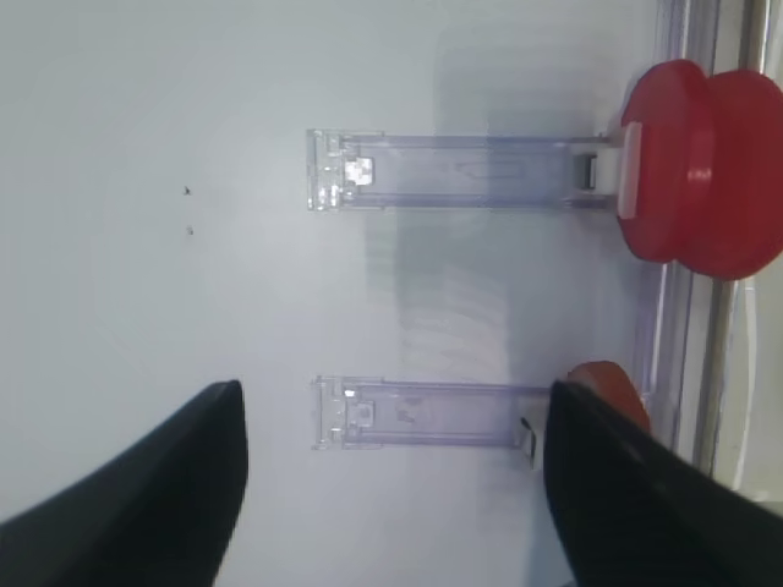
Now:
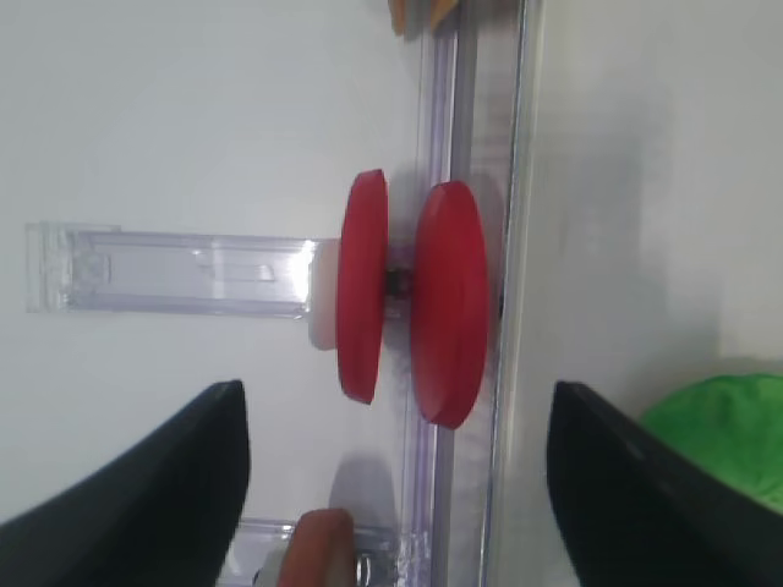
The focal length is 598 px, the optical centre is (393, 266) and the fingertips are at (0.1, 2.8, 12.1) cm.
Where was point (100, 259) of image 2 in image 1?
[366, 162]
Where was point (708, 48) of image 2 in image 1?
out of view
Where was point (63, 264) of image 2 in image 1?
[336, 167]
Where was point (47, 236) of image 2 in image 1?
[323, 141]
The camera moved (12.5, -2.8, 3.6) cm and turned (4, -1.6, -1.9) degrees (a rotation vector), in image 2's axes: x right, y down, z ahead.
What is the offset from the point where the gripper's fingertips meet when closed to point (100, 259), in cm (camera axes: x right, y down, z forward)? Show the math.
Match in image 1: (366, 162)
Lens distortion: small
With the camera's turn undone = (366, 162) rotated by (-4, 1.6, 1.9) degrees = (386, 204)
Disparity in x = 386 - 100 = 286 px
Pixels from centre = 386 - 393 = -7 px
Depth = (focal length * move right - pixels from centre * move ahead) / disparity = (598 * 12.5 - (-7) * 3.6) / 286 = (7475 - (-25.2)) / 286 = 7500.2 / 286 = 26.2 cm
Right of the camera: about -12.7 cm
Down from the camera: about -0.3 cm
Offset = (right, down, depth) - fingertips = (-12.7, -0.3, 26.2) - (0.1, 2.8, 12.1) = (-12.8, -3.1, 14.1) cm
Between the fingers? no
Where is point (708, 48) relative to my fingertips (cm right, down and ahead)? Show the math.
Match in image 1: out of view, so can't triangulate
Depth by eye: about 23.6 cm
Right of the camera: about 12.3 cm
Down from the camera: about -8.5 cm
Offset = (right, down, depth) - fingertips = (12.3, -8.5, 23.6) - (0.1, 2.8, 12.1) = (12.2, -11.3, 11.5) cm
Between the fingers? no
